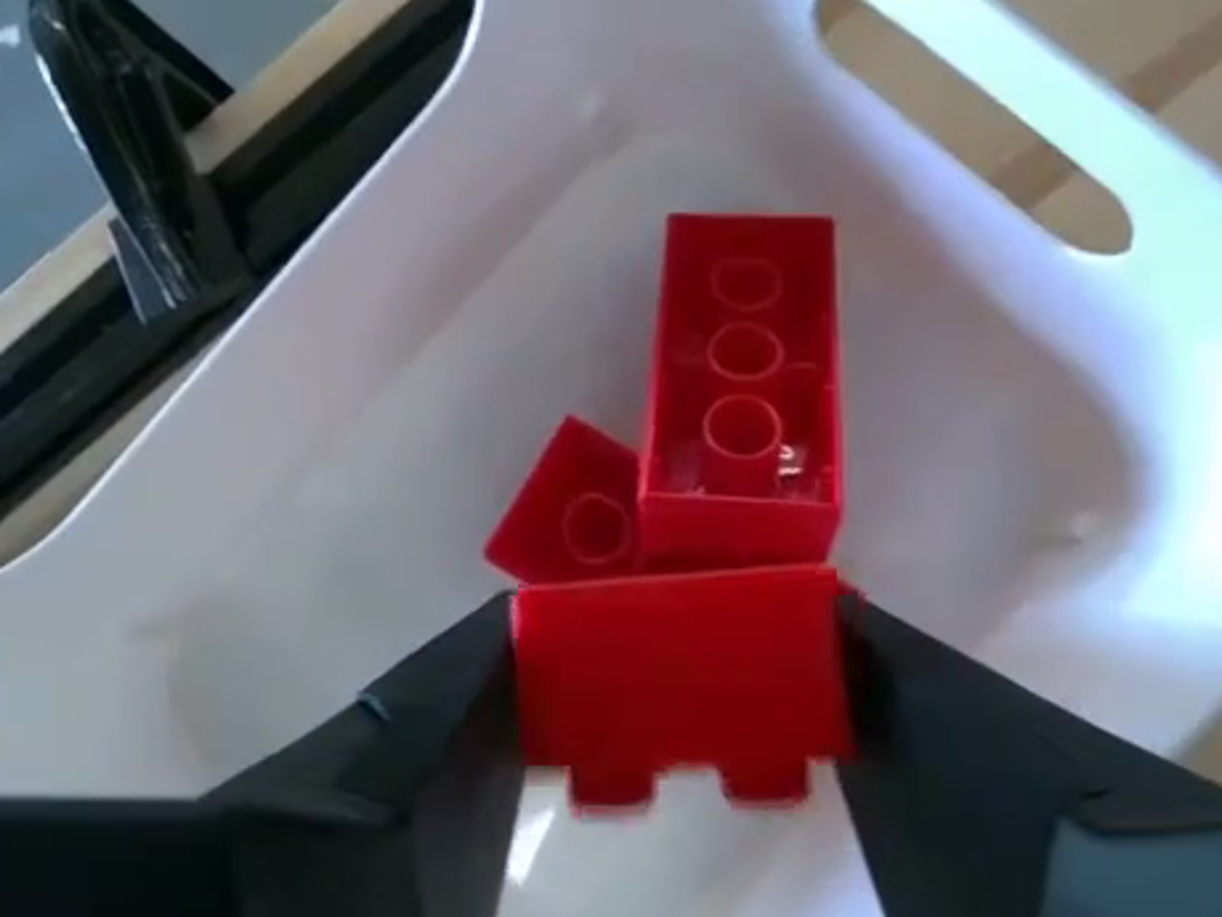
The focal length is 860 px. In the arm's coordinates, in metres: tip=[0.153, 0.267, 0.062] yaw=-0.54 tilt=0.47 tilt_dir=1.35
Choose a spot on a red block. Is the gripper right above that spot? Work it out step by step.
Red block: at (742, 495)
Where the gripper would land: (688, 636)
Gap right in the picture ≈ 0.007 m
Gap up in the picture ≈ 0.019 m
Picture right, in the arm's axes = (cos(yaw), sin(yaw)) = (cos(-0.54), sin(-0.54)) = (0.858, -0.514)
Picture up, in the arm's axes = (-sin(yaw), cos(yaw)) = (0.514, 0.858)
Move = gap right * picture right + gap up * picture up = 0.007 * (0.858, -0.514) + 0.019 * (0.514, 0.858) = (0.016, 0.013) m
New position = tip + move = (0.153, 0.267) + (0.016, 0.013) = (0.169, 0.280) m
Distance to move = sqrt(0.016^2 + 0.013^2) = 0.021 m
Lined up (within 0.02 m)? 0.021 >= 0.02, so no
